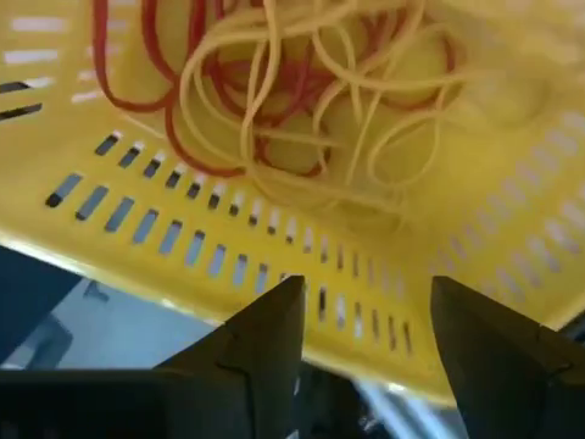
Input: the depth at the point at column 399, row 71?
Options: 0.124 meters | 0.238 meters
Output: 0.124 meters
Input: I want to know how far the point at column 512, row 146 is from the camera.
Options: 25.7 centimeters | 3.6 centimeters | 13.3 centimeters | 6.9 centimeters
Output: 13.3 centimeters
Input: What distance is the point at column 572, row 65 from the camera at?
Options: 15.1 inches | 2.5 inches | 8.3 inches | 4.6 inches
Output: 4.6 inches
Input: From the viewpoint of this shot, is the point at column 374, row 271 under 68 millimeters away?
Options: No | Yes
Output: No
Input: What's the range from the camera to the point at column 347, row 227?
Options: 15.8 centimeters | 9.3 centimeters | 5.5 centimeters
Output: 15.8 centimeters
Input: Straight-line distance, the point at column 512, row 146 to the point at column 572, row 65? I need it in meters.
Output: 0.030 meters
